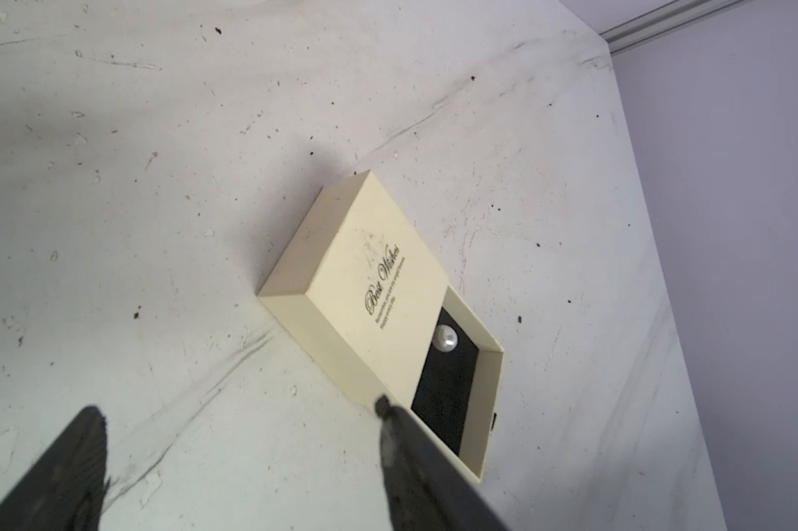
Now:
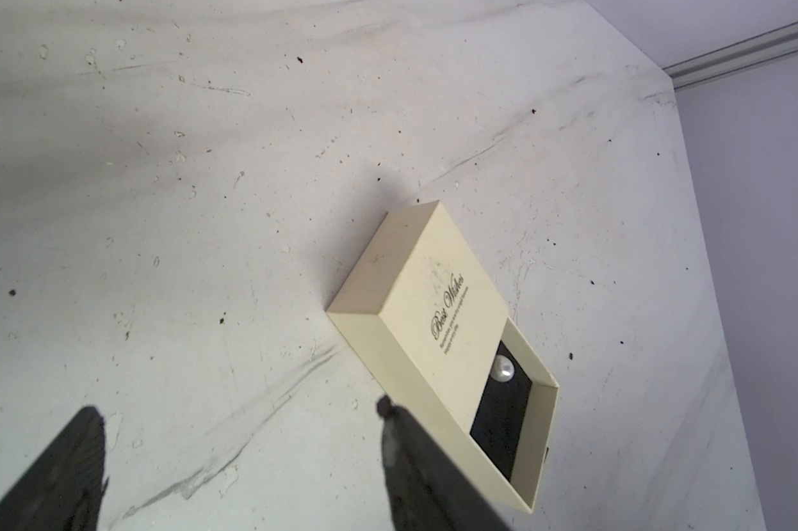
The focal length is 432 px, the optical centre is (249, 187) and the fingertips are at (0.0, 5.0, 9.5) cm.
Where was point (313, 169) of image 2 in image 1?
[237, 146]
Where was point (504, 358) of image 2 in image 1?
[448, 327]
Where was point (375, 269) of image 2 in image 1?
[306, 246]
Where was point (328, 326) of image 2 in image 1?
[261, 311]
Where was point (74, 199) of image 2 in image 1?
out of view
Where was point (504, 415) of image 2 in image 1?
[451, 386]
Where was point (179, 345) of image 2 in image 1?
[85, 346]
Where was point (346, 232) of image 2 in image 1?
[277, 210]
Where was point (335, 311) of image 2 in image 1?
[267, 295]
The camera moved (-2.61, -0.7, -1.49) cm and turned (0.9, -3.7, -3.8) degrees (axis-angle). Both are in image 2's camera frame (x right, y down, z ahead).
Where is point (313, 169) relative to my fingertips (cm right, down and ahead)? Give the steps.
In image 1: (237, 146)
Lens distortion: small
Without the rotation = (237, 146) rotated by (-0.9, 3.7, 3.8) degrees = (267, 153)
Parallax in x = 267 - 313 = -46 px
Pixels from centre = 267 - 249 = 18 px
Depth = (focal length * move right - pixels from centre * move ahead) / parallax = (432 * (-2.61) - 18 * (-1.49)) / (-46) = (-1127.52 - (-26.82)) / (-46) = -1100.7 / (-46) = 23.9 cm
Right of the camera = (x - centre x) * depth / focal length = (313 - 249) * 23.9 / 432 = 3.5 cm
Down from the camera = (y - centre y) * depth / focal length = (169 - 187) * 23.9 / 432 = -1.0 cm
From the fingertips = (right, down, depth) - fingertips = (3.5, -1.0, 23.9) - (0.0, 5.0, 9.5) = (3.5, -6.0, 14.4) cm
Would closing now pinch that exact spot? no
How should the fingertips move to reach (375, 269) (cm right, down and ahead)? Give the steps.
In image 1: (306, 246)
Lens distortion: small
Without the rotation = (306, 246) rotated by (-0.9, 3.7, 3.8) degrees = (330, 258)
Parallax in x = 330 - 375 = -45 px
Pixels from centre = 330 - 249 = 81 px
Depth = (focal length * move right - pixels from centre * move ahead) / parallax = (432 * (-2.61) - 81 * (-1.49)) / (-45) = (-1127.52 - (-120.69)) / (-45) = -1006.83 / (-45) = 22.4 cm
Right of the camera: about 6.5 cm
Down from the camera: about 4.0 cm
From the fingertips = (right, down, depth) - fingertips = (6.5, 4.0, 22.4) - (0.0, 5.0, 9.5) = (6.5, -1.0, 12.9) cm
Would closing now pinch that exact spot? no
